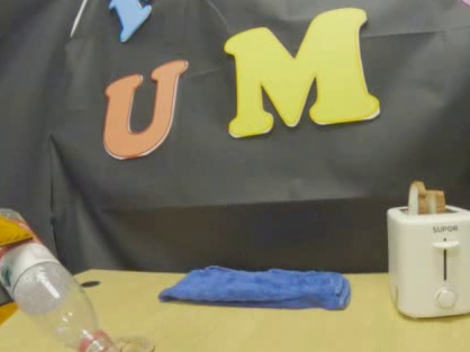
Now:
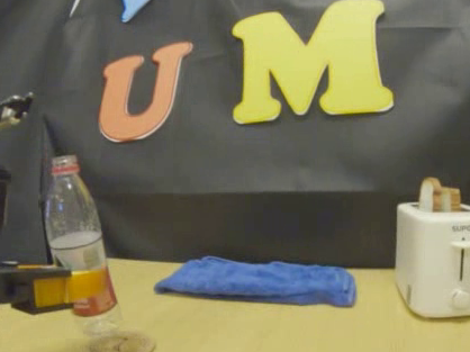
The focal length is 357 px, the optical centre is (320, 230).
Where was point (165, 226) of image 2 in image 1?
[170, 238]
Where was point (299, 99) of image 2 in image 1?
[290, 111]
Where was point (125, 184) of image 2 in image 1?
[131, 200]
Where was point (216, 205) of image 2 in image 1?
[217, 216]
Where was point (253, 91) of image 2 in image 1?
[247, 105]
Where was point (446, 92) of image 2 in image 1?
[431, 96]
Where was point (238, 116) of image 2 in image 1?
[234, 130]
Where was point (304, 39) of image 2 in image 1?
[291, 53]
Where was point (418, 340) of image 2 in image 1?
[407, 340]
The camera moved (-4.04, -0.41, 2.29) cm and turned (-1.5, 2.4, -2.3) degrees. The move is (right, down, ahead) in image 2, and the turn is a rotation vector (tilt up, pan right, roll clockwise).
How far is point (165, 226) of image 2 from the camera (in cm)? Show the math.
Match in image 1: (170, 238)
Lens distortion: too large to triangulate
Depth: about 82.2 cm
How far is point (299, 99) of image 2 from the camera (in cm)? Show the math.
Match in image 1: (290, 111)
Lens distortion: too large to triangulate
Depth: about 72.0 cm
